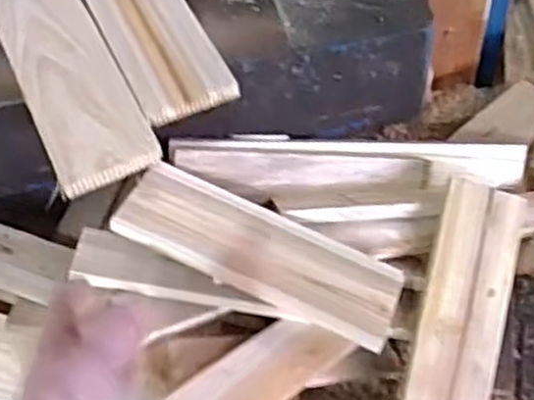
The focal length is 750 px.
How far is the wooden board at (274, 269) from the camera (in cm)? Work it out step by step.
Edge pixels: (127, 195), (393, 317)
True size: about 25.7 cm
Size in pixels = sqrt((393 - 127)^2 + (317 - 195)^2) = 293 px
Depth = focal length * true size / size in pixels = 750 * 25.7 / 293 = 65.8 cm
